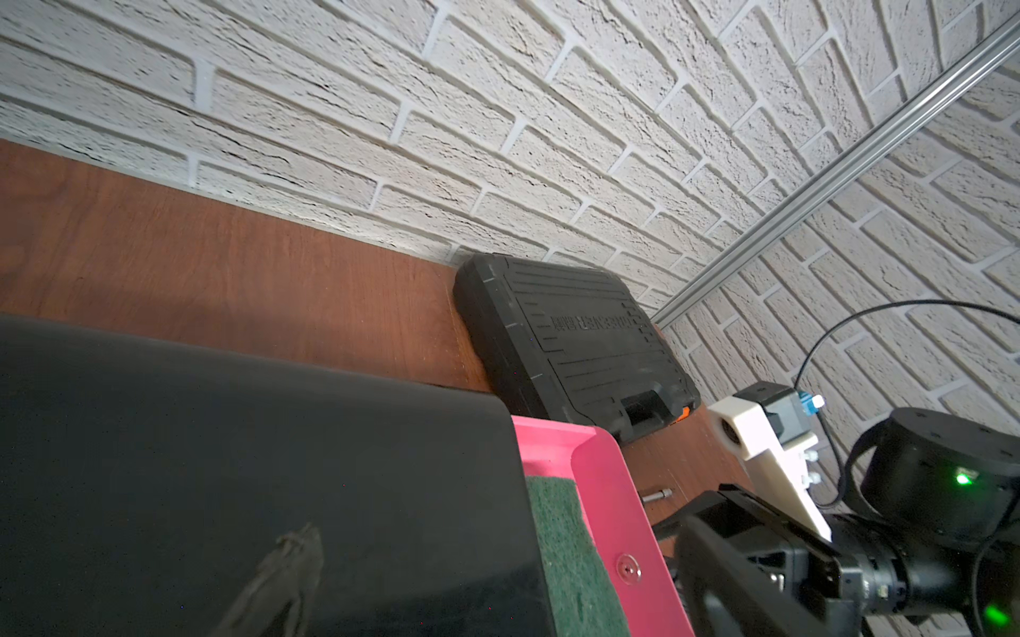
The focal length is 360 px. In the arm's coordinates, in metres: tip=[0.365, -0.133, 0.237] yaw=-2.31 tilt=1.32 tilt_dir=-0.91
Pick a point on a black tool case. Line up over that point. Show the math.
Black tool case: at (562, 342)
Where the gripper would land: (426, 575)
Gap right in the image ≈ 0.183 m
Gap up in the image ≈ 0.275 m
Image right, in the arm's axes = (cos(yaw), sin(yaw)) = (cos(-2.31), sin(-2.31)) = (-0.674, -0.739)
Image up, in the arm's axes = (-sin(yaw), cos(yaw)) = (0.739, -0.674)
Move = gap right * image right + gap up * image up = 0.183 * (-0.674, -0.739) + 0.275 * (0.739, -0.674) = (0.080, -0.321) m
New position = tip + move = (0.365, -0.133) + (0.080, -0.321) = (0.445, -0.454) m
Distance to move = sqrt(0.080^2 + (-0.321)^2) = 0.331 m
Lined up to begin with (within 0.02 m)? 0.331 >= 0.02, so no
